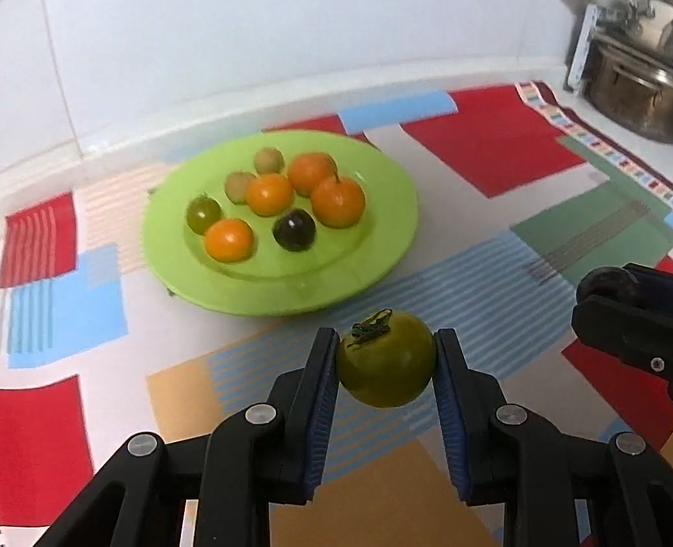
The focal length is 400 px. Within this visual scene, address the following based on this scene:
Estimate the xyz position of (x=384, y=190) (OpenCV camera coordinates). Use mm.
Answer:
(39, -68, 322)

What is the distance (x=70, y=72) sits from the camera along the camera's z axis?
0.269 meters

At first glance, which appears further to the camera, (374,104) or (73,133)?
(374,104)

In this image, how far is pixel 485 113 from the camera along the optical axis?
449 millimetres

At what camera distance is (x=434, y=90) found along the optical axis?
45.2 cm

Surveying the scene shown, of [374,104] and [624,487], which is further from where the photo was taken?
[374,104]

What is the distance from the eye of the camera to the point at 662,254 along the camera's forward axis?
286 mm

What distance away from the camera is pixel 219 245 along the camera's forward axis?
0.266 metres

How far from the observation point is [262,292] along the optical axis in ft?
0.836

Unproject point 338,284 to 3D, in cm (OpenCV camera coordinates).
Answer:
(0.1, 0.7, 25.4)

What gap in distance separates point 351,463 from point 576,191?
34.0 cm

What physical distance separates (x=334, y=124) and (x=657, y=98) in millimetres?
475

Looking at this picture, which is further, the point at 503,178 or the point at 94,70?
the point at 503,178

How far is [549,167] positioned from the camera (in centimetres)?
37.8

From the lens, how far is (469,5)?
0.396 meters

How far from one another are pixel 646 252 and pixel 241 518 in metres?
0.382

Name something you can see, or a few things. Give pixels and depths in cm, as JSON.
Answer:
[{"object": "green plate", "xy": [390, 213], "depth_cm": 30.3}, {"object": "patterned cloth", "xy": [527, 160], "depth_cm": 38.6}, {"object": "green tomato", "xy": [384, 365], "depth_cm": 10.8}, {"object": "steel pot", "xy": [636, 101], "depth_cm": 42.9}]

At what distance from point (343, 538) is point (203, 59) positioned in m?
0.388
